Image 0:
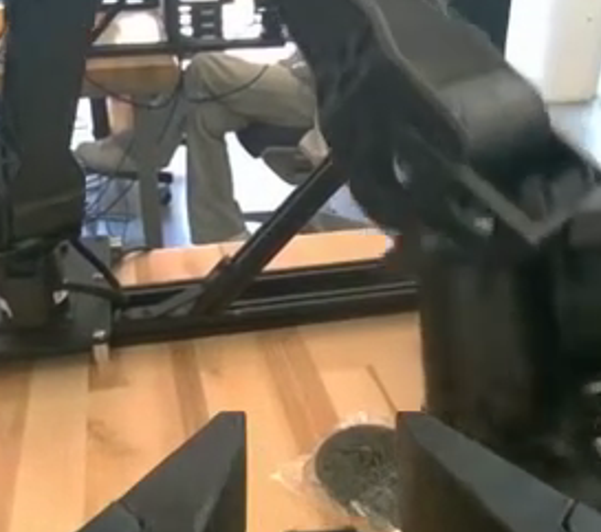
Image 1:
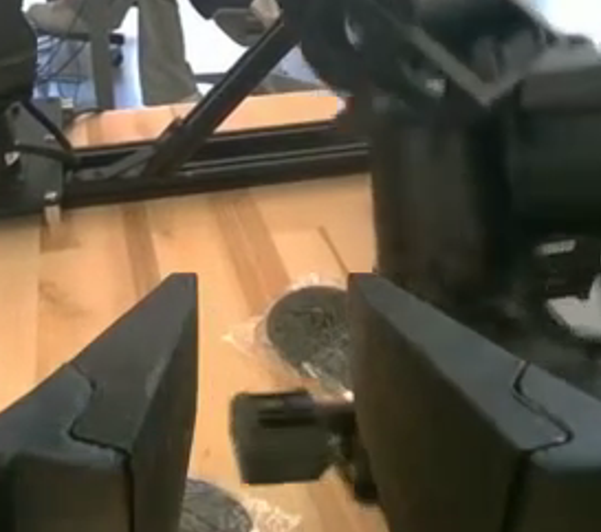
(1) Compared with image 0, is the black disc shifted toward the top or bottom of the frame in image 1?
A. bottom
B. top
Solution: B
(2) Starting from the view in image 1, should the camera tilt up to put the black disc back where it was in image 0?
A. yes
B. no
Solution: A
